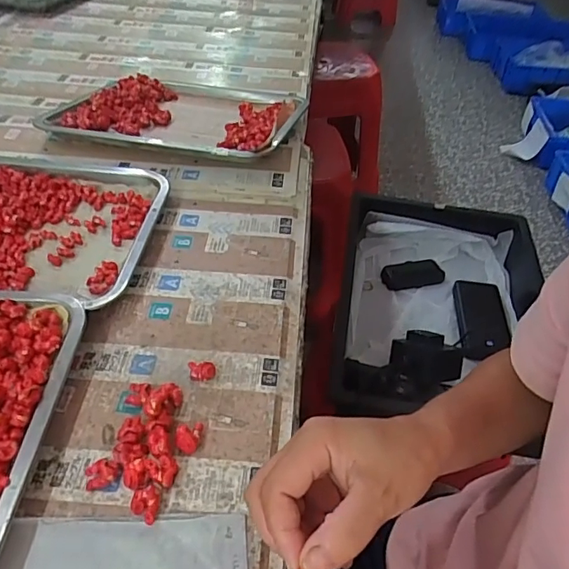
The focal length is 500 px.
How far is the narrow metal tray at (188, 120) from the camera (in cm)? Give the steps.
Opposite edges: (34, 118), (283, 141)
Physical size: about 35.1 cm
Apparent size = sqrt((283 - 34)^2 + (141 - 118)^2) = 250 px
Depth = focal length * physical size / apparent size = 500 * 35.1 / 250 = 70.2 cm
